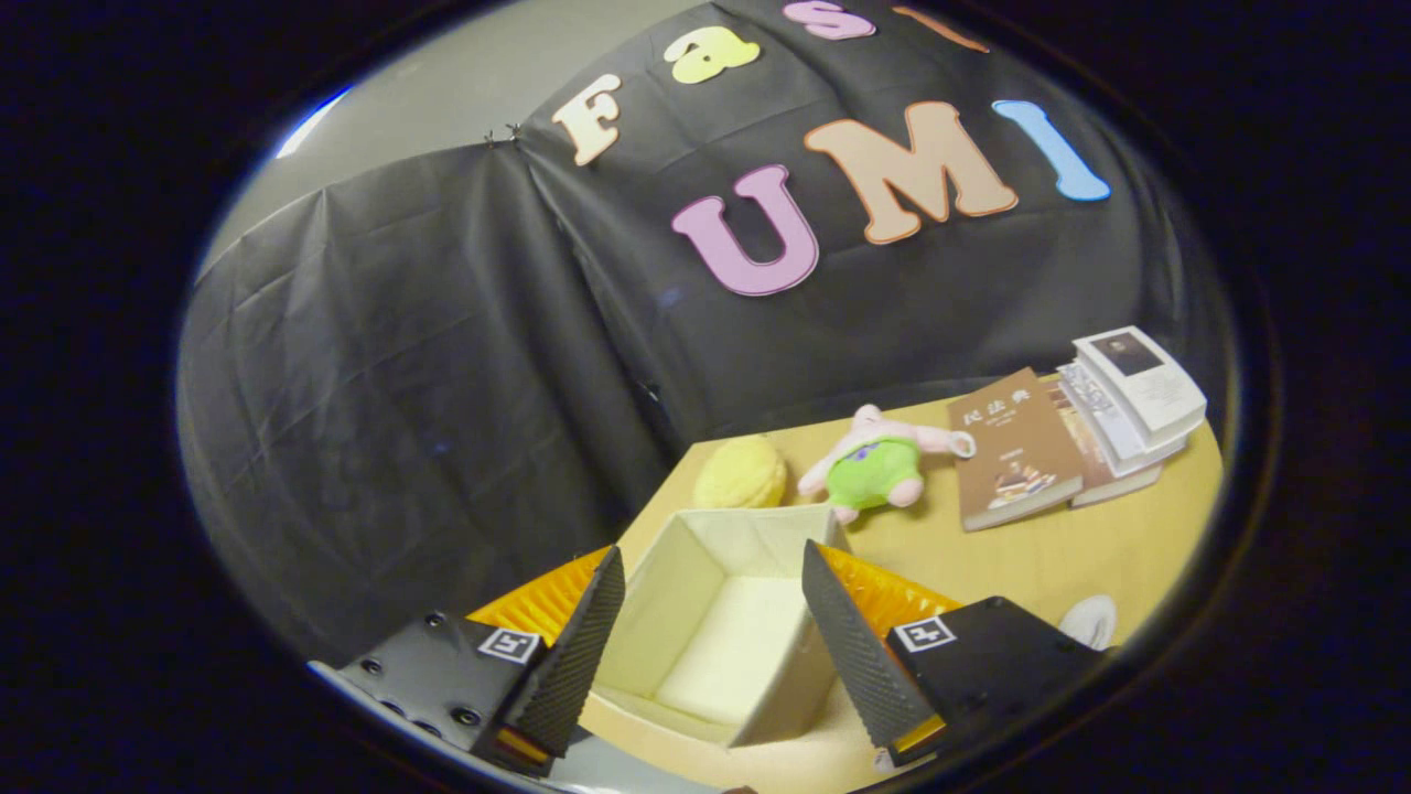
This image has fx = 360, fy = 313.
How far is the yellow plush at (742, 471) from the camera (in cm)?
60.4
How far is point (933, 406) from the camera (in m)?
0.61
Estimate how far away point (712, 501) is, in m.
0.56
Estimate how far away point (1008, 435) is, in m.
0.39
